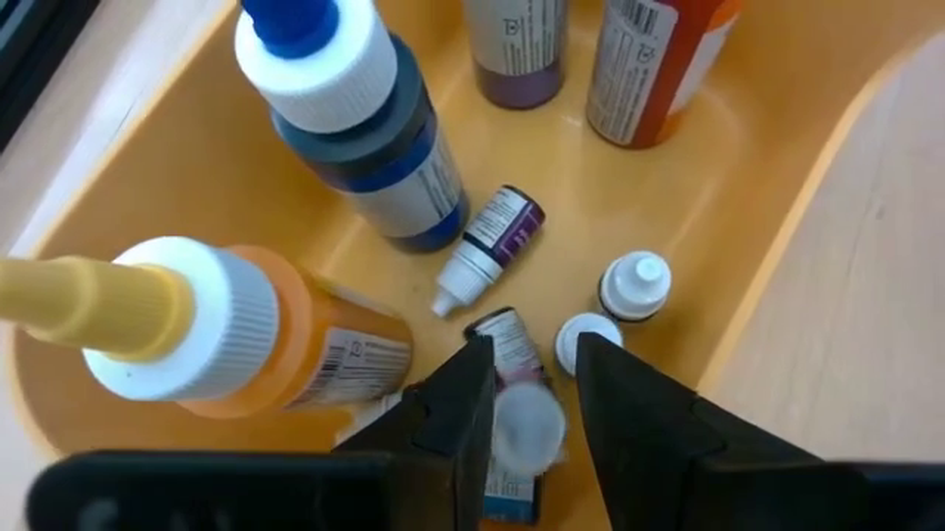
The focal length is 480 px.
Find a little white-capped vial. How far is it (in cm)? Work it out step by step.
Position in the image: (635, 285)
Endpoints: (598, 286), (669, 286)
Size in pixels = 669 − 598 = 71 px
Real size ≈ 1.8 cm
Depth = focal length × real size ÷ size in pixels = 480 × 1.8 ÷ 71 = 12.2 cm
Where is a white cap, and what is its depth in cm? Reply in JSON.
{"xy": [214, 362], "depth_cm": 7.6}
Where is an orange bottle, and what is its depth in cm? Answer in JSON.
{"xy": [211, 329], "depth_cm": 7.5}
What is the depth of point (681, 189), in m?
0.169
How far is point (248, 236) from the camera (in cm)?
14.6
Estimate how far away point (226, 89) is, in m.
0.119
